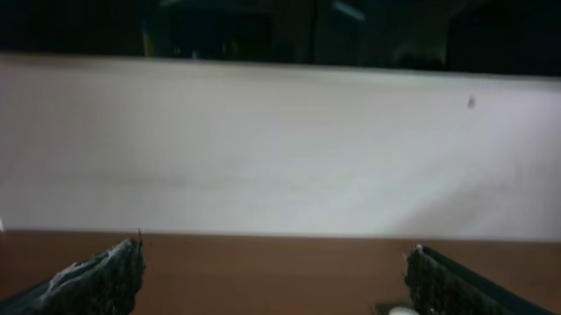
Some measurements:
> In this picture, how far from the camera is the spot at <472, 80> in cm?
Its depth is about 61.8 cm.
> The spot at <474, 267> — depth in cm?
I'd say 59.0 cm.
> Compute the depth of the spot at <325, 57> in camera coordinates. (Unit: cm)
61.0 cm, roughly.
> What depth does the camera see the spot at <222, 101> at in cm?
It's about 59.9 cm away.
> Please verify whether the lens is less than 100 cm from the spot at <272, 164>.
yes
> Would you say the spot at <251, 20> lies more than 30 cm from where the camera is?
yes
